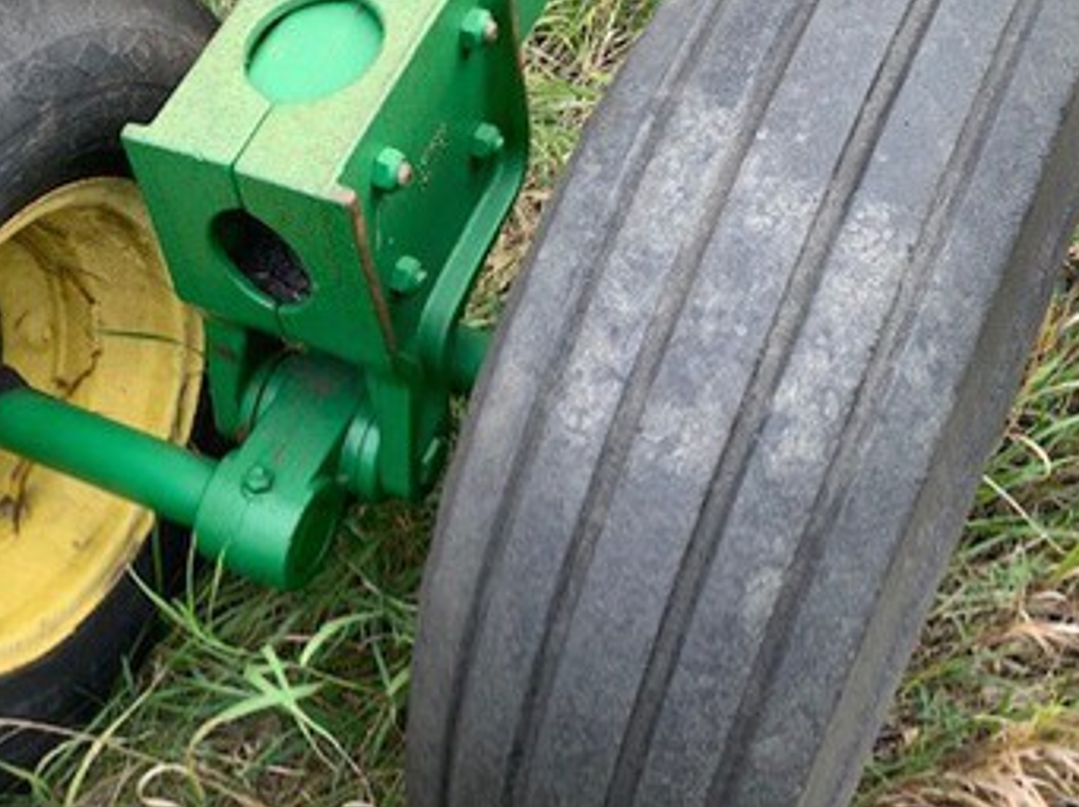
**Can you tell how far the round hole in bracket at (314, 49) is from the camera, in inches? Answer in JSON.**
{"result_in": 65.3}

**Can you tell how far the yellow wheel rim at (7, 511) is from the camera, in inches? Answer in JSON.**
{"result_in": 81.2}

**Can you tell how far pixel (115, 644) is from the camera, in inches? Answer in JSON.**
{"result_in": 81.7}

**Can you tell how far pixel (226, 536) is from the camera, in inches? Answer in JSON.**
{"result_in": 73.3}

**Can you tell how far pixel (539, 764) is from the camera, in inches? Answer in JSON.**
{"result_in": 63.7}

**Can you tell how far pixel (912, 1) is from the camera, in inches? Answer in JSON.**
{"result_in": 63.8}

